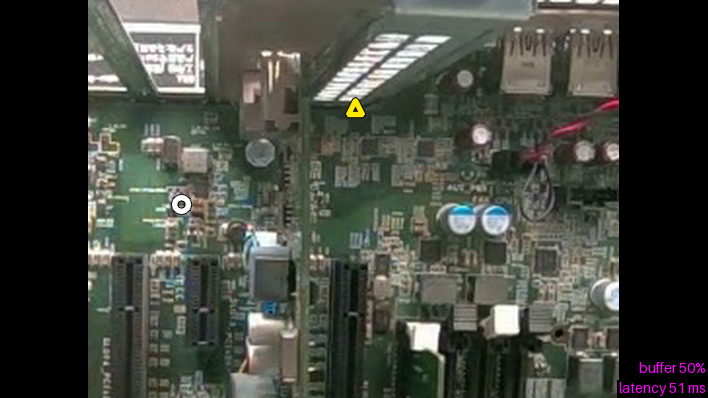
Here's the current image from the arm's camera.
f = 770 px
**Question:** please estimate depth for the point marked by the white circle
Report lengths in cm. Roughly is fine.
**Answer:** 21 centimeters

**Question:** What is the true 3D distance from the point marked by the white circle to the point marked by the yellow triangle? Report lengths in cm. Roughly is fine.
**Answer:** 6 centimeters

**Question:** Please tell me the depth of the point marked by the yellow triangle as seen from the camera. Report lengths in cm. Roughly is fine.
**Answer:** 22 centimeters

